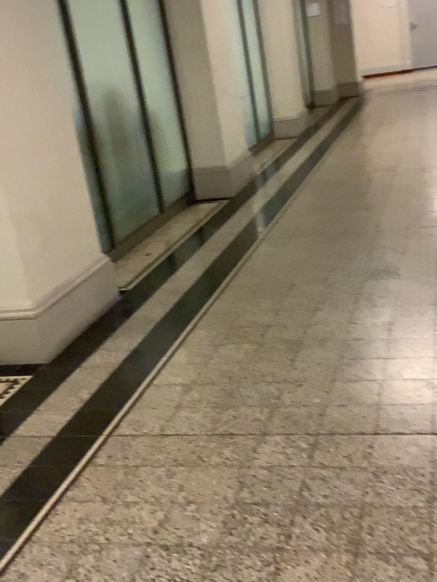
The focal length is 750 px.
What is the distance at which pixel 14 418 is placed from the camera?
321 cm

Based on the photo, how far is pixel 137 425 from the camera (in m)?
2.97

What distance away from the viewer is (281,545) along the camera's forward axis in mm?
2152

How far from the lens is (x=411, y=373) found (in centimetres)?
300

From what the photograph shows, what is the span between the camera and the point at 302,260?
4.63m

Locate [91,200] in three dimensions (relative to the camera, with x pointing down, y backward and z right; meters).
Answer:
(-0.50, -4.19, -0.70)

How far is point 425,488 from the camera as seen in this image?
2277 mm

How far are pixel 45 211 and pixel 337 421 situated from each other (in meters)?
1.91

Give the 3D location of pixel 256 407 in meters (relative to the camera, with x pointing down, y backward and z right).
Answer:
(0.45, -2.94, 0.15)

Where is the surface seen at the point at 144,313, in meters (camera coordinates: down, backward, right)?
(0.12, -4.17, -0.41)

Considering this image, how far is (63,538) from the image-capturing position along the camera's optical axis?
7.75ft

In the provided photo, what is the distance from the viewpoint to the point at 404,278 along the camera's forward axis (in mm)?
4040

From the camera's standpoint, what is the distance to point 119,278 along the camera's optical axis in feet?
15.7

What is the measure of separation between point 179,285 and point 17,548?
7.69ft

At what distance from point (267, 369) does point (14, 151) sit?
157cm

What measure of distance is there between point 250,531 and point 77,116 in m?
2.64
